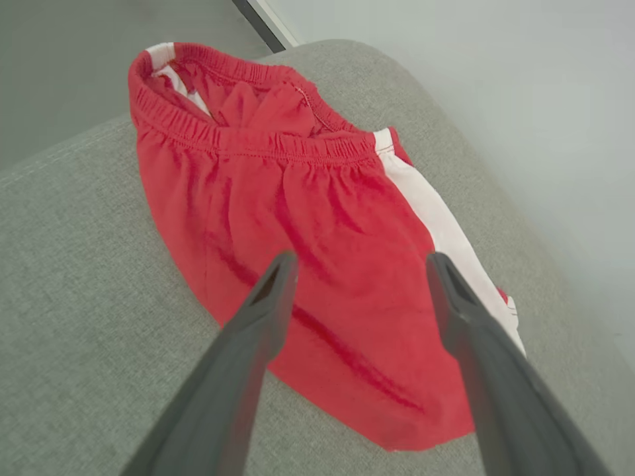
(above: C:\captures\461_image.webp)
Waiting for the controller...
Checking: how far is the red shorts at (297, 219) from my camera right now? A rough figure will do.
180 millimetres
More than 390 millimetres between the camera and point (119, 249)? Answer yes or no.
No
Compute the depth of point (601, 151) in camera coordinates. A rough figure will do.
329 millimetres
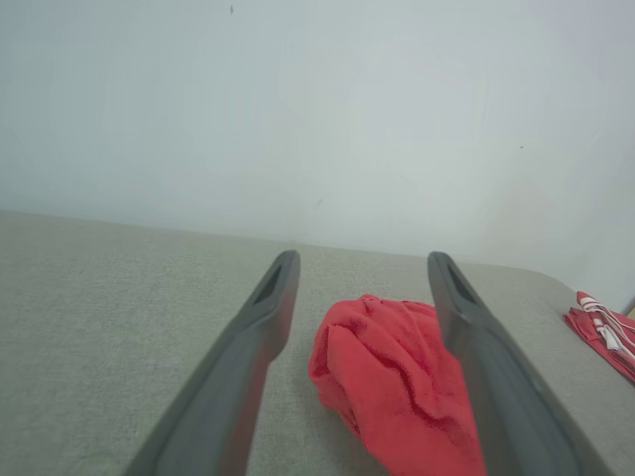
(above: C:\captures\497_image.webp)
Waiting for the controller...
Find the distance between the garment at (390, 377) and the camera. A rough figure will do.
176 millimetres
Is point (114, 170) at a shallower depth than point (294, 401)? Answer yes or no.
No
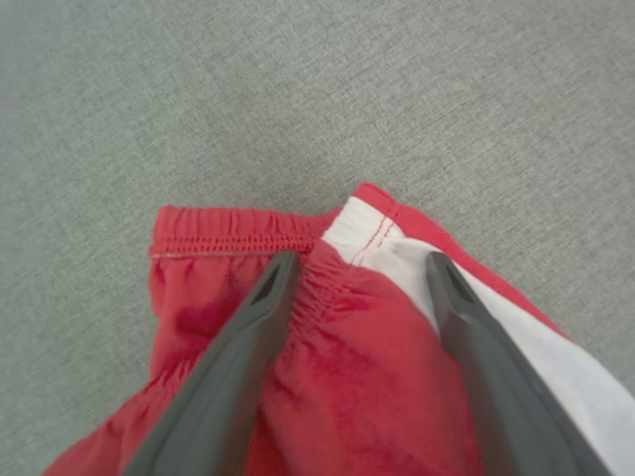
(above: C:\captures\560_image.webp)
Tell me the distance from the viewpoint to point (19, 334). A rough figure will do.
127 millimetres
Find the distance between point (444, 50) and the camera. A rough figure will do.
127 millimetres
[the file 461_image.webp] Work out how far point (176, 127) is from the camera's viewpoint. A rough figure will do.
179 millimetres
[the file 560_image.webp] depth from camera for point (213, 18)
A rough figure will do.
141 millimetres
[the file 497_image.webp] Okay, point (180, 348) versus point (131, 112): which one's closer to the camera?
Point (180, 348)
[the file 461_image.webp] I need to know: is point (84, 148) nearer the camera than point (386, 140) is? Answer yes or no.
Yes
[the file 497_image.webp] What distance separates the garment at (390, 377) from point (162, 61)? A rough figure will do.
485 millimetres
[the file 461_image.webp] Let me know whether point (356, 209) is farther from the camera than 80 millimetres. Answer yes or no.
Yes
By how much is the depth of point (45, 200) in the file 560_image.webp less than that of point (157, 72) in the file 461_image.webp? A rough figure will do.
60 millimetres
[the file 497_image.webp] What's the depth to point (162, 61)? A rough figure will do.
451 millimetres
